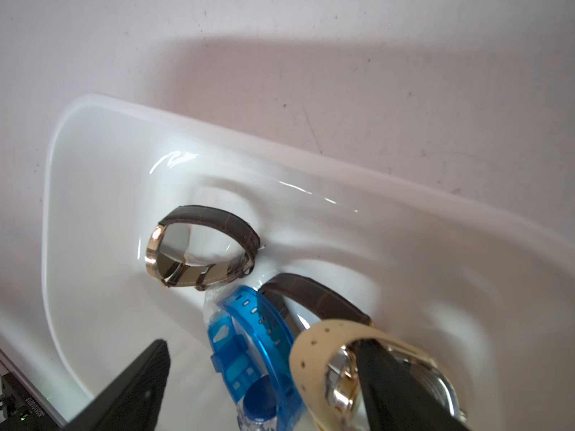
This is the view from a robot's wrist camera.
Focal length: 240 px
Query: State the distance between the gripper fingertips and the blue watch.
[A] 2cm [B] 4cm [C] 7cm
Result: B
